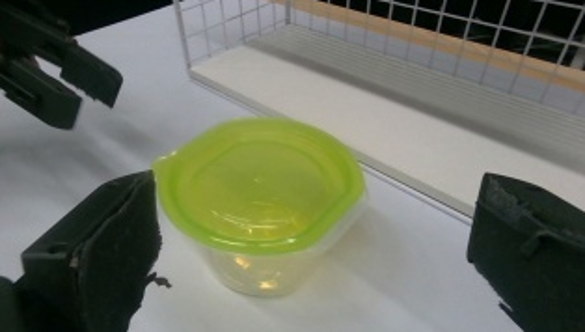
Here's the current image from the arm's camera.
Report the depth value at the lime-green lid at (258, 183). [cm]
about 21.8 cm

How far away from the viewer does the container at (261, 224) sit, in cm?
about 19.3 cm

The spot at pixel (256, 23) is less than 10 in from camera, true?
nope

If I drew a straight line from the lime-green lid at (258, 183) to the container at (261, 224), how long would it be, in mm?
about 31 mm

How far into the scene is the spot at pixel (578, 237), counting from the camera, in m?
about 0.068 m

